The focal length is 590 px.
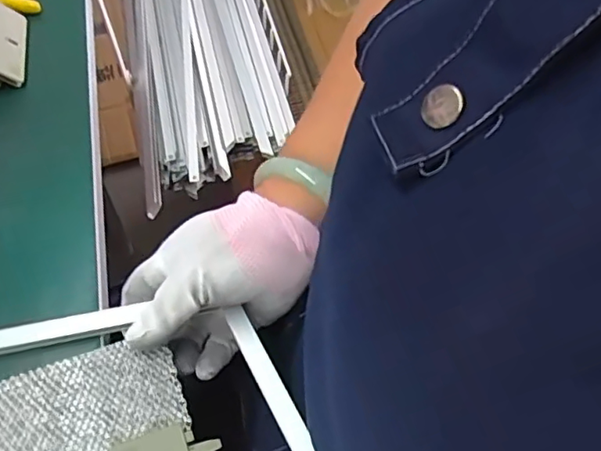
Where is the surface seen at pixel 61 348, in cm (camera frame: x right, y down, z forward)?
(-14.6, 7.4, 34.0)

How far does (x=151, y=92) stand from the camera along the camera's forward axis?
0.648m

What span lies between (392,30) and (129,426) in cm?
24.0

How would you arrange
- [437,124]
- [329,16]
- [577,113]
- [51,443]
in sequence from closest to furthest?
[577,113]
[437,124]
[51,443]
[329,16]

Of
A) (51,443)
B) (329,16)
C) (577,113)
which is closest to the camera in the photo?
(577,113)

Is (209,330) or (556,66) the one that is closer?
(556,66)

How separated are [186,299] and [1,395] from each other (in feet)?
0.395

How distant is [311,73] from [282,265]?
633 millimetres

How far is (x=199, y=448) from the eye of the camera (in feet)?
1.003

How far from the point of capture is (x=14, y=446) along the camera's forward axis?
302mm

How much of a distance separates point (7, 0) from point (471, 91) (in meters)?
0.452

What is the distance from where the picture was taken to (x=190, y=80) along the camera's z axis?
632mm

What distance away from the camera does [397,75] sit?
0.218m

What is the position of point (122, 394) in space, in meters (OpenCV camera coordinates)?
(-0.102, 0.096, 0.322)

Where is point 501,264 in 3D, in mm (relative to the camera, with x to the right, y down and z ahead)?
(55, 11, 171)

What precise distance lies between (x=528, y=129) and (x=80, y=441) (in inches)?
10.56

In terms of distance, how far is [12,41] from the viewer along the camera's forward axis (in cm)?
46.1

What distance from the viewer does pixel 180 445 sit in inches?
11.95

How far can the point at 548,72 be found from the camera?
0.179m

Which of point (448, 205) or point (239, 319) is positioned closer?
point (448, 205)

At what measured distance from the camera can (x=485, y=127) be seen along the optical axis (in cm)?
19.2

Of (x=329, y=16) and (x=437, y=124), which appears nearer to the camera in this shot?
(x=437, y=124)

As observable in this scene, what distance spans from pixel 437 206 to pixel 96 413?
8.98 inches
